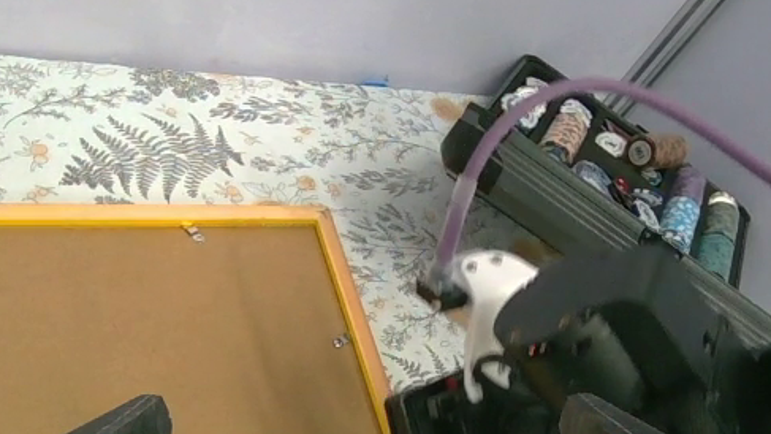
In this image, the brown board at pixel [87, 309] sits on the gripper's left.
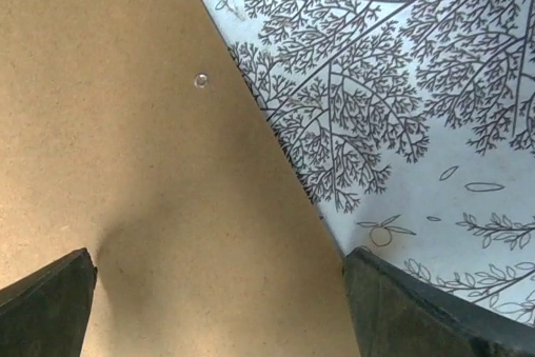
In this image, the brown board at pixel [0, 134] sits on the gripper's left.
